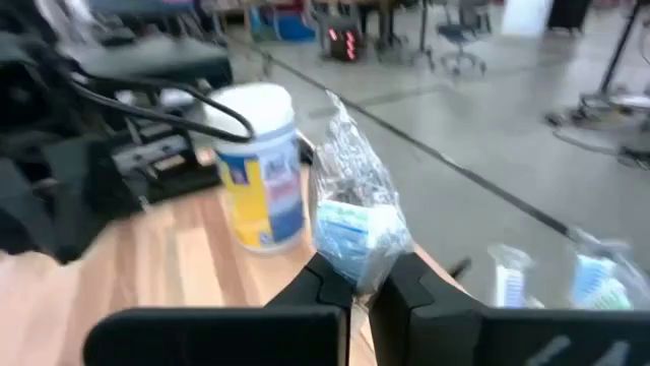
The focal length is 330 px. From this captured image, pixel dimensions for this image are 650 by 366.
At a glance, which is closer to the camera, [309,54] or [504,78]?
[504,78]

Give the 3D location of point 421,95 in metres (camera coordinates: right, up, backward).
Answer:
(1.023, 0.936, -3.472)

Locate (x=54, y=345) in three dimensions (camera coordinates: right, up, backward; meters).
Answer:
(-0.301, -0.179, -0.363)

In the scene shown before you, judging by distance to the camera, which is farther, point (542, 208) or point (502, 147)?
point (502, 147)

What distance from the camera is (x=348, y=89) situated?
12.172 feet

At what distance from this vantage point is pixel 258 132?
0.372 meters

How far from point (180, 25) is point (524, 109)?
2.966 meters

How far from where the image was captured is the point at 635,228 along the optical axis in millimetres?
1672

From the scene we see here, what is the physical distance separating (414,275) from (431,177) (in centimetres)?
220.5

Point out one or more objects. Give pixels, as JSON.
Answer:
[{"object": "wrapped toothbrush", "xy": [355, 219]}]

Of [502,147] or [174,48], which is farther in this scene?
[502,147]

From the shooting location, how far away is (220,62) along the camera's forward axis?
1.021 metres

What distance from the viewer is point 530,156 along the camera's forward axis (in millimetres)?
2328

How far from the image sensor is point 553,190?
1982 millimetres

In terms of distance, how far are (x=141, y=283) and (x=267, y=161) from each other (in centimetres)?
23.8

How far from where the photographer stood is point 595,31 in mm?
5164

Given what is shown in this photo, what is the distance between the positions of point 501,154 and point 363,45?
10.983 ft

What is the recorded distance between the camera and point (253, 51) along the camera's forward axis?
5.415 meters
